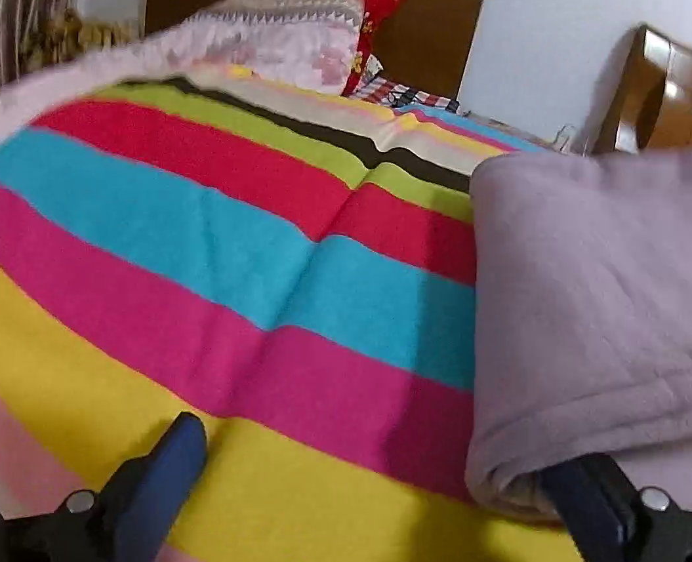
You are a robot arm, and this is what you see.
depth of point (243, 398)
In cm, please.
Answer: Around 12.8 centimeters.
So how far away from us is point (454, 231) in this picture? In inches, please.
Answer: Somewhere near 8.9 inches.
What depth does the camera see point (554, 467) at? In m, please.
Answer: 0.086 meters or so.
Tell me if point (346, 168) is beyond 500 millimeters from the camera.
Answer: no
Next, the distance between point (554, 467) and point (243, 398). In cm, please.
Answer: I get 9.8 centimeters.
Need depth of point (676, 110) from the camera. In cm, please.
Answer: Depth: 105.3 centimeters.
